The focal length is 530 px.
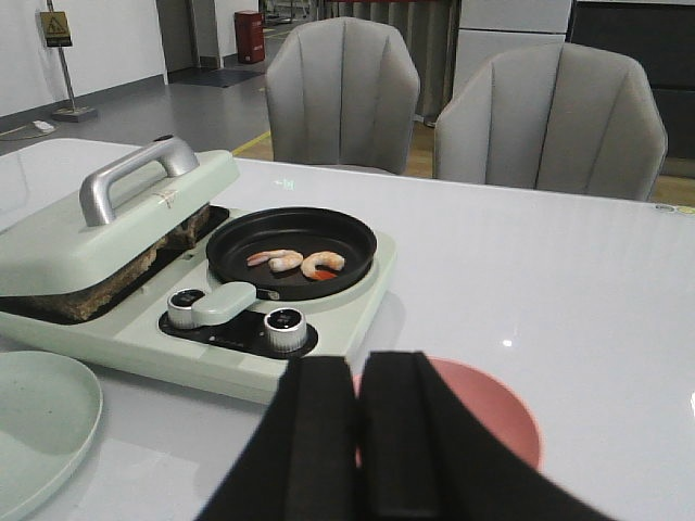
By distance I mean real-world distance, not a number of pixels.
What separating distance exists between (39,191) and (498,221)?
70.2 cm

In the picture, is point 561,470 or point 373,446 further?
point 561,470

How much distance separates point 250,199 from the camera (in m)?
0.819

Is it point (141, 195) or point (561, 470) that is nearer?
point (561, 470)

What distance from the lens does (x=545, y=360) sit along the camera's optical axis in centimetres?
49.1

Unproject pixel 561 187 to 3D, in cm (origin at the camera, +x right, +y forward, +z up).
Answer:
(50.1, 123.9, 14.0)

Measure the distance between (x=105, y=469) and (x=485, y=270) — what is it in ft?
1.441

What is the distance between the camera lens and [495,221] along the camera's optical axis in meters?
0.755

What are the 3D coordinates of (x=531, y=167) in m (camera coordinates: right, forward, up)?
(0.443, 1.274, 0.191)

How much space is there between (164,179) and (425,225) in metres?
0.365

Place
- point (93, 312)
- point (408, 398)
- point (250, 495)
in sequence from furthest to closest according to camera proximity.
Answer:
1. point (93, 312)
2. point (408, 398)
3. point (250, 495)

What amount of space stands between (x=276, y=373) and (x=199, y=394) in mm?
99

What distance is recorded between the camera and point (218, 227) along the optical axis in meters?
0.585

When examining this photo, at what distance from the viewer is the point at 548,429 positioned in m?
0.419

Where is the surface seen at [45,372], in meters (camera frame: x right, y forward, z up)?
(-0.249, 0.449, -0.104)

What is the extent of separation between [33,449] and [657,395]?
49.2 cm

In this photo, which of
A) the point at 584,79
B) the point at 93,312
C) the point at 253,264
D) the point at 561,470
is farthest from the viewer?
the point at 584,79

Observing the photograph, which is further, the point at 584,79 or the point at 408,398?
the point at 584,79

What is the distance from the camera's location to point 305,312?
1.473 feet

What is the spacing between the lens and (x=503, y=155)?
127.3cm

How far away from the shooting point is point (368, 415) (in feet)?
0.304

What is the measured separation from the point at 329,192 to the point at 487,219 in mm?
246

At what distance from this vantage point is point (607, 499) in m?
0.365
